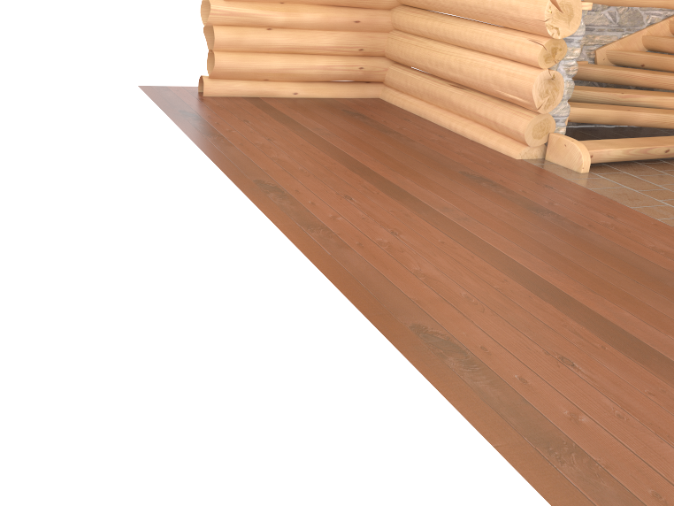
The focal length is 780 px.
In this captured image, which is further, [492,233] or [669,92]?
[669,92]

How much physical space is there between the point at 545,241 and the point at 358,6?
17.5 ft

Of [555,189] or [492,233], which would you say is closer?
[492,233]

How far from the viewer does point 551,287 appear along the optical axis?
471cm

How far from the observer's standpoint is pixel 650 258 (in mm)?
5330

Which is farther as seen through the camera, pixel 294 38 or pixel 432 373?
pixel 294 38

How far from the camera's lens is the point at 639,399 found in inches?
140

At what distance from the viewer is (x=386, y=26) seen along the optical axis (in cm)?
994

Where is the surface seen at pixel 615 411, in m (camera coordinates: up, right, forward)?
(-0.70, 1.23, 3.44)

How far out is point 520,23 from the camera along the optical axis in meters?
7.56

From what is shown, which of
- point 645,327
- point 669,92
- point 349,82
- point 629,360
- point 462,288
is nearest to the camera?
point 629,360

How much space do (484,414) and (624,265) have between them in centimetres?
230

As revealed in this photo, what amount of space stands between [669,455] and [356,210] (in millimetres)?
3132

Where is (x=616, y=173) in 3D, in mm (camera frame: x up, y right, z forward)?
(760, 2689, 7488)

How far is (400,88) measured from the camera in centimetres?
990

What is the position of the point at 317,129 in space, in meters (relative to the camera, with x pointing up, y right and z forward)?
(1.29, -0.21, 8.22)

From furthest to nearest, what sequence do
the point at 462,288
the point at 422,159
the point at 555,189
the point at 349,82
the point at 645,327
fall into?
the point at 349,82
the point at 422,159
the point at 555,189
the point at 462,288
the point at 645,327

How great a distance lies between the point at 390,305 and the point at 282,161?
2.96m

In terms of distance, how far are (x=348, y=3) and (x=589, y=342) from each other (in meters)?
6.71

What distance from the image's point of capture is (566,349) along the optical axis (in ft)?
13.0

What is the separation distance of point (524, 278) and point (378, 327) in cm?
126

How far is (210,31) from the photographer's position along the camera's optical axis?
31.0 feet

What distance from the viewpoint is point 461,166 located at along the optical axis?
726cm
